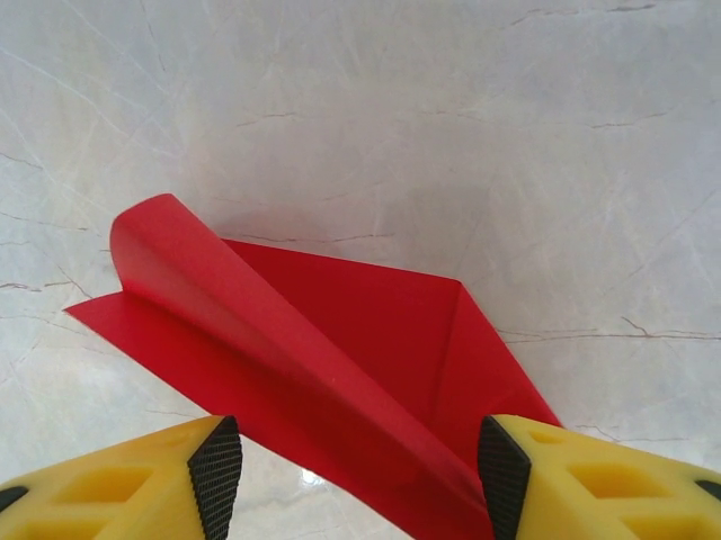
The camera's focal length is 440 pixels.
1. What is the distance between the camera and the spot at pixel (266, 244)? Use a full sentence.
As far as I can tell, the spot at pixel (266, 244) is 12.7 centimetres from the camera.
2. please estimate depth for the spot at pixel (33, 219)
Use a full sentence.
Measured from the camera, the spot at pixel (33, 219) is 13.9 centimetres away.
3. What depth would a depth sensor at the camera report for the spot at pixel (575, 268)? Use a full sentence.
The z-distance from the camera to the spot at pixel (575, 268) is 11.3 centimetres.
